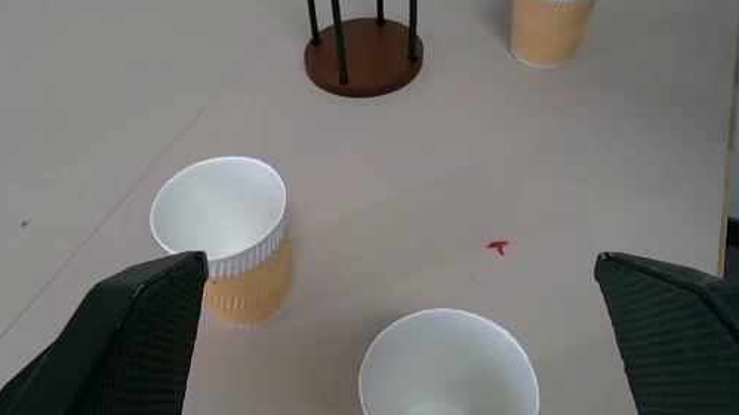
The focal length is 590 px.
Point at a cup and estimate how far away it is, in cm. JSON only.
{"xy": [222, 206], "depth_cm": 33.2}
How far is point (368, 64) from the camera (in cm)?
48.5
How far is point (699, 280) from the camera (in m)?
0.08
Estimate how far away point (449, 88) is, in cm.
46.7
